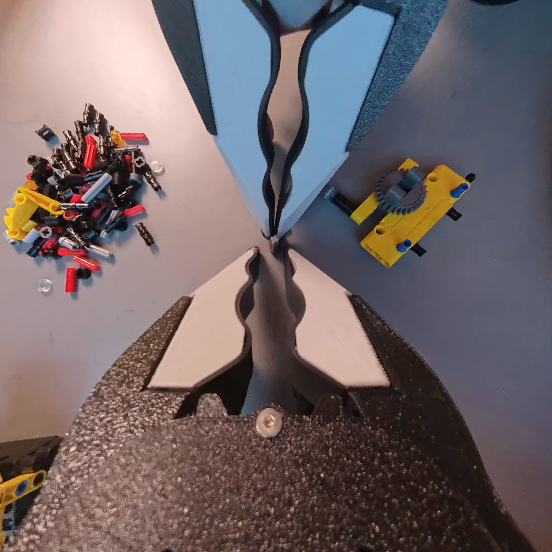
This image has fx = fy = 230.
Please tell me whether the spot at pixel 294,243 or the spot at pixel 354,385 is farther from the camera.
The spot at pixel 294,243.
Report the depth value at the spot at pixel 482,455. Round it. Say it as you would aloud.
Fourteen centimetres.
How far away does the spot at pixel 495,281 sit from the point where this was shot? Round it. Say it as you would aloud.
Fifteen centimetres.
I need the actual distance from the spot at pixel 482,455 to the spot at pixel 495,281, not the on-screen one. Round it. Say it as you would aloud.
Eleven centimetres.
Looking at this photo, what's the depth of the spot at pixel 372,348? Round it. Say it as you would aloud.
Seven centimetres.
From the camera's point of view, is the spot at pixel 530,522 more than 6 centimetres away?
Yep.
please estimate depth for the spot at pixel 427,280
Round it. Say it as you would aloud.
Fifteen centimetres.
